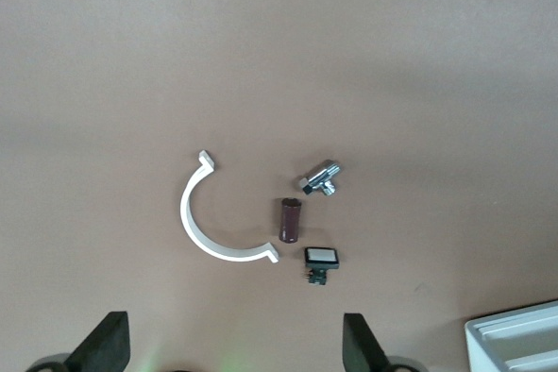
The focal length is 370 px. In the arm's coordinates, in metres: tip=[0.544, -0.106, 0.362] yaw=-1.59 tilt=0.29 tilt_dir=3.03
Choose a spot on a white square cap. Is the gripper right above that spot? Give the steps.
White square cap: at (319, 262)
Going straight down, the gripper lands at: (257, 141)
Gap right in the picture ≈ 0.090 m
Gap up in the picture ≈ -0.179 m
Picture right, in the arm's axes = (cos(yaw), sin(yaw)) = (cos(-1.59), sin(-1.59)) = (-0.019, -1.000)
Picture up, in the arm's axes = (-sin(yaw), cos(yaw)) = (1.000, -0.019)
Move = gap right × picture right + gap up × picture up = 0.090 × (-0.019, -1.000) + (-0.179) × (1.000, -0.019) = (-0.181, -0.087) m
Goal = tip + move = (0.544, -0.106) + (-0.181, -0.087) = (0.363, -0.193) m
Distance to move = √((-0.181)² + (-0.087)²) = 0.201 m
Lined up (within 0.02 m)? 0.201 ≥ 0.02, so no
